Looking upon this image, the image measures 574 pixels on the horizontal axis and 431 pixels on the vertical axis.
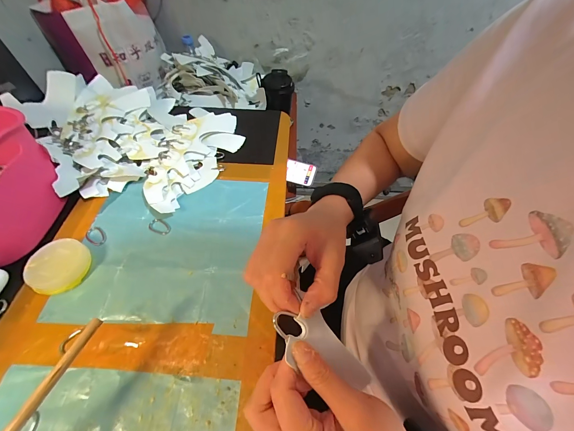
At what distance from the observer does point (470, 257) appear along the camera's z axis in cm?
20.3

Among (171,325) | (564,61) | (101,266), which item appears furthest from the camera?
(101,266)

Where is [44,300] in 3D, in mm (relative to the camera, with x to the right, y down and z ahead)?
(-288, 101, 307)

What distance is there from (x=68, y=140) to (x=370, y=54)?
78.9cm

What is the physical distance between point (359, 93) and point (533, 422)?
978mm

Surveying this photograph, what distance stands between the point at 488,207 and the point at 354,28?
74.7cm

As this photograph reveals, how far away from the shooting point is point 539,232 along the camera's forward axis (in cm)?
16.9

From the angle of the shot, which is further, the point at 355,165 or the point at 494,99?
the point at 355,165

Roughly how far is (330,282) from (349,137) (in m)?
1.061

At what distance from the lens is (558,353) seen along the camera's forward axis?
0.478 ft

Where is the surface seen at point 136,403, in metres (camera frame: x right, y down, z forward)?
(-0.148, 0.186, 0.255)

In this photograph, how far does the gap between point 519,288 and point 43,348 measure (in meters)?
0.443

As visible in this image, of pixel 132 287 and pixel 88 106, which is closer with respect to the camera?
pixel 132 287

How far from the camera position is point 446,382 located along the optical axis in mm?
190

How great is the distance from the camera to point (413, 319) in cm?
22.9

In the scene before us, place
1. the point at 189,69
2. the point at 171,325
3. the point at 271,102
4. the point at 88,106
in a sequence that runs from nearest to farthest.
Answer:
1. the point at 171,325
2. the point at 88,106
3. the point at 189,69
4. the point at 271,102

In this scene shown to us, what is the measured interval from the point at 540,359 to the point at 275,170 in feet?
1.256

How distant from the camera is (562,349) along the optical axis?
145 mm

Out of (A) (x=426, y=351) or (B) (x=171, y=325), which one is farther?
(B) (x=171, y=325)

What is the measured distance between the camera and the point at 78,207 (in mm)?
384

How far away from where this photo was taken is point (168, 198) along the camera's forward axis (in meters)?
0.396

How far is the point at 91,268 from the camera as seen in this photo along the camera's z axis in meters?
0.333

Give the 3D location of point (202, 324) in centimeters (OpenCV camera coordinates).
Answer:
(-9.9, 12.7, 30.3)
